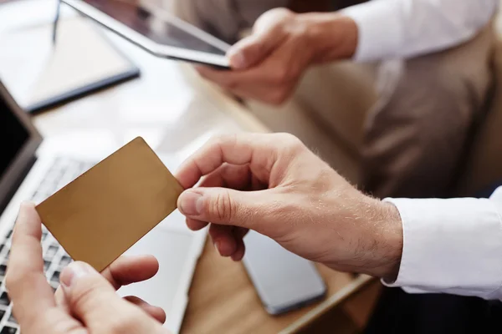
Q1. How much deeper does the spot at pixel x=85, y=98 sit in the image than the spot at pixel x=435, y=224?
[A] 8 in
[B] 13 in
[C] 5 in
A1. [C] 5 in

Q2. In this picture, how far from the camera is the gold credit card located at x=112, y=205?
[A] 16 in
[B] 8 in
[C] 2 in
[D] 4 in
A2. [A] 16 in

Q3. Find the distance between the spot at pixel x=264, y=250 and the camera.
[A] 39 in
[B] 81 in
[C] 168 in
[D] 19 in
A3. [D] 19 in

